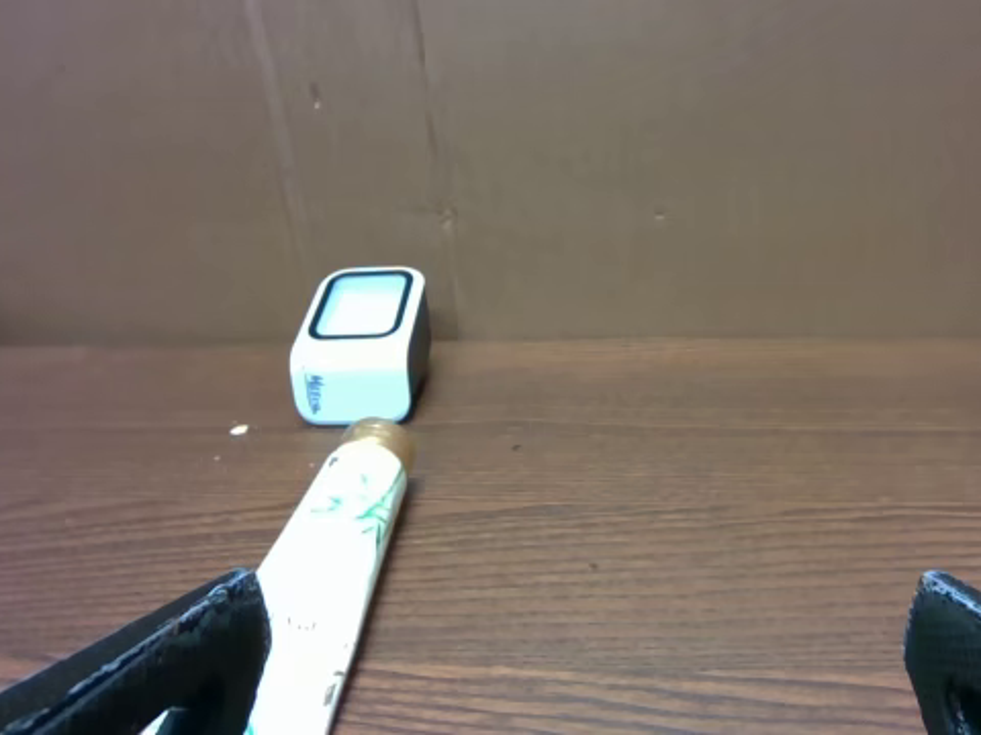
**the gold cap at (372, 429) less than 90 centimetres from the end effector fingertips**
yes

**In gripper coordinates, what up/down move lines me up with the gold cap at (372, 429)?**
down 14.4 centimetres

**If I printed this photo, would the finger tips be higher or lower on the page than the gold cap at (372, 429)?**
lower

